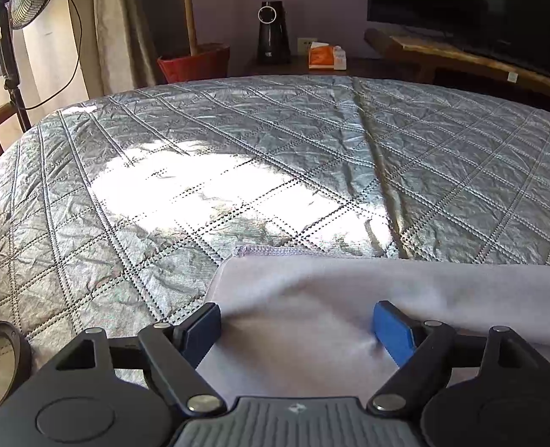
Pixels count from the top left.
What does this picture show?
It shows my blue-tipped black gripper at a pale piece of fabric lying on a shiny grey quilted surface in a room.
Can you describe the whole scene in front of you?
A smooth, pale lilac-grey piece of fabric lies on a silvery quilted surface, close to the two blue-tipped fingers of my black gripper. A bright patch of light falls on the quilting. Behind it are a red pot-like container, a dark bottle-shaped object and a small orange and white item, with part of a fan at the upper left.
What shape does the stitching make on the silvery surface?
The stitching crosses to form a pattern of diamonds.
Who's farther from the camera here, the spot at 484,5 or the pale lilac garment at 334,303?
spot at 484,5
